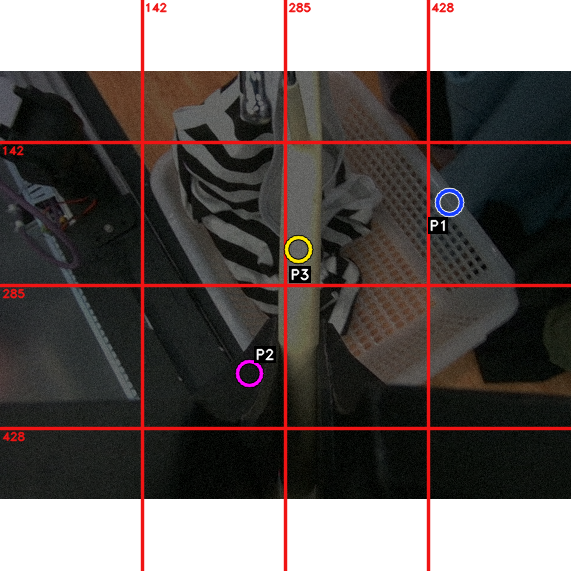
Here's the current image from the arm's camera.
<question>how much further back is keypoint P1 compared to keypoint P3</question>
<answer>27.7 cm</answer>
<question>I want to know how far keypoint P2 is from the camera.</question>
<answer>9.1 cm</answer>
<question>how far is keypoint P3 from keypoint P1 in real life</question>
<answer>33.2 cm</answer>
